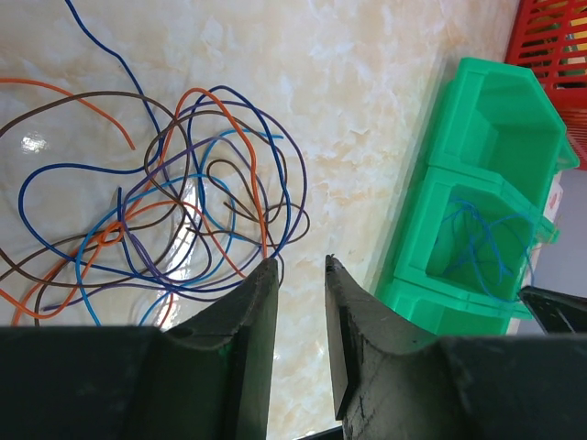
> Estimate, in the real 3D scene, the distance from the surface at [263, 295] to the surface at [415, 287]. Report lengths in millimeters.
approx. 291 millimeters
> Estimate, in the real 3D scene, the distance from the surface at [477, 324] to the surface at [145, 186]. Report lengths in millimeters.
approx. 429 millimeters
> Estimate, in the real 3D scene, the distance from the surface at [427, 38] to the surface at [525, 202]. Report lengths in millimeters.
approx. 212 millimeters
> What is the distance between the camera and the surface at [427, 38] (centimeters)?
approx. 36.8 centimeters
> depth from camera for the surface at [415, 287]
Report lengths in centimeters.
approx. 35.9 centimeters
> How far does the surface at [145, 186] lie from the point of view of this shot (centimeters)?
approx. 21.7 centimeters
